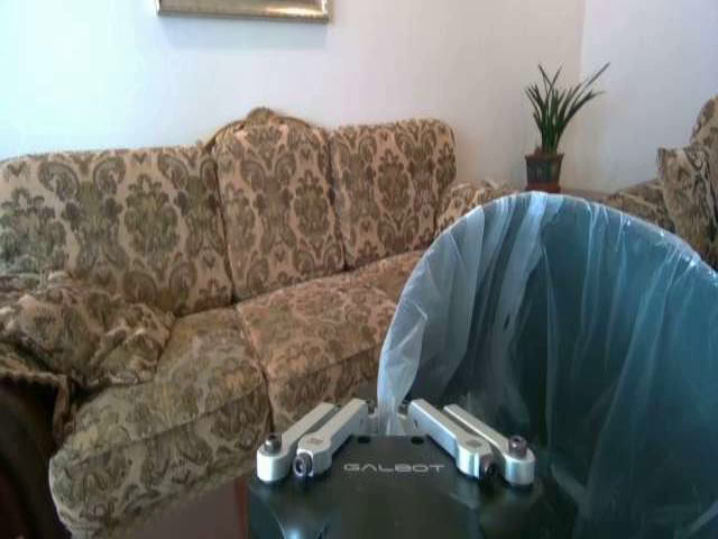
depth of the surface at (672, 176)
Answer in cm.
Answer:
138.5 centimetres
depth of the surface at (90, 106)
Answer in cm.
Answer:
152.6 centimetres
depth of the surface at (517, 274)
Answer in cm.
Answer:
26.6 centimetres
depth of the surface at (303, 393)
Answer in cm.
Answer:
111.1 centimetres
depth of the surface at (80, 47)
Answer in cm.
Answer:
148.1 centimetres
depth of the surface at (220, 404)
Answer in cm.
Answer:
101.7 centimetres
